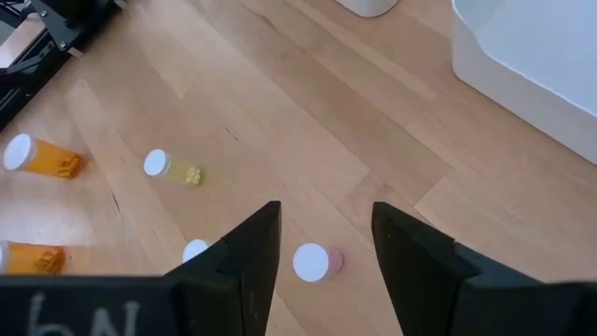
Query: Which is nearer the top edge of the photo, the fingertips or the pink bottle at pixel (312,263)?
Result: The fingertips are nearer the top of the photo than the pink bottle at pixel (312,263).
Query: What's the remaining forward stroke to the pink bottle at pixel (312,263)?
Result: 7.8 centimeters more.
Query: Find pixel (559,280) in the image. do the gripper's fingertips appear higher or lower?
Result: The gripper's fingertips are higher in the image.
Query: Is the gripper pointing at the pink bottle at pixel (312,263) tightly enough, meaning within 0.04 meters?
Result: No.
